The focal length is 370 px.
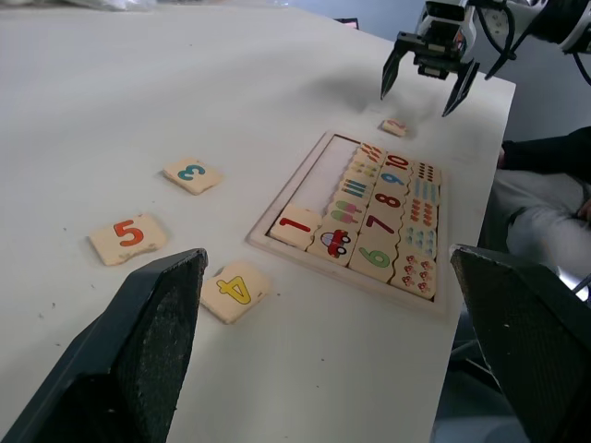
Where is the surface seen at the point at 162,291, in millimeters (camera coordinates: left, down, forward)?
(27, 14, 73)

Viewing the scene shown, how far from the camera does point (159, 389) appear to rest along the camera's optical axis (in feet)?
0.228

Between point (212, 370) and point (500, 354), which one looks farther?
point (212, 370)

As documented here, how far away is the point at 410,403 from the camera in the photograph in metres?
0.173

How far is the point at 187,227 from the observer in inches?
9.18

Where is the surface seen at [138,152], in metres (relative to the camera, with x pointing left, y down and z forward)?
(0.124, -0.053, 0.286)

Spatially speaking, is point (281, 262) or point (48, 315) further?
point (281, 262)

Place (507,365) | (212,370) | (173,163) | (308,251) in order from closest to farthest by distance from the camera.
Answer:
(507,365)
(212,370)
(308,251)
(173,163)

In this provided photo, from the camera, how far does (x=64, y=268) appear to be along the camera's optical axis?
190mm

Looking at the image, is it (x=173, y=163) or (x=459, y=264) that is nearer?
(x=459, y=264)

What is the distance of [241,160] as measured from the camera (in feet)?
1.013

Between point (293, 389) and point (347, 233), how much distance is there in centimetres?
11.8

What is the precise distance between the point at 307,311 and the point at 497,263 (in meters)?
0.132

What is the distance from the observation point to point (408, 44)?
0.437 metres

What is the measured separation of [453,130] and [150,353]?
1.588 feet

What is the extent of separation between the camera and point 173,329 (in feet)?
0.254

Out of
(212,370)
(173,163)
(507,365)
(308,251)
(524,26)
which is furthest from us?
(524,26)

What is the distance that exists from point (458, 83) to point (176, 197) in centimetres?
35.8

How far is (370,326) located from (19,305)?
17.6 cm

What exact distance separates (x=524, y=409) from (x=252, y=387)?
11.9 centimetres

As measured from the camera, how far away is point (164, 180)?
26.6 centimetres

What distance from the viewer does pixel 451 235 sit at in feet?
0.939

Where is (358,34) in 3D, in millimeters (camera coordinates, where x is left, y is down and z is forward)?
(-141, -412, 803)
